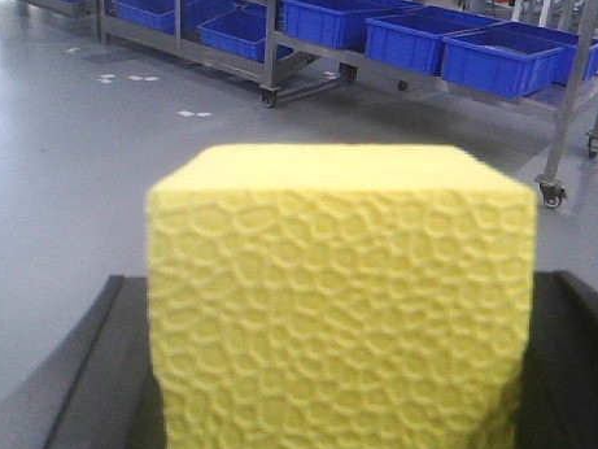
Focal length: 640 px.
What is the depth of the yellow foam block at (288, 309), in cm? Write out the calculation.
Actual size ≈ 5.1 cm
Endpoints: (148, 309), (531, 309)
Size in pixels = 531 − 148 = 383 px
Depth = focal length × actual size ÷ size in pixels = 640 × 5.1 ÷ 383 = 8.5 cm
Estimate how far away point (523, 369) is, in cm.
8.9
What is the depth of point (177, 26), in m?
3.235
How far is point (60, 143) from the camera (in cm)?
250.0
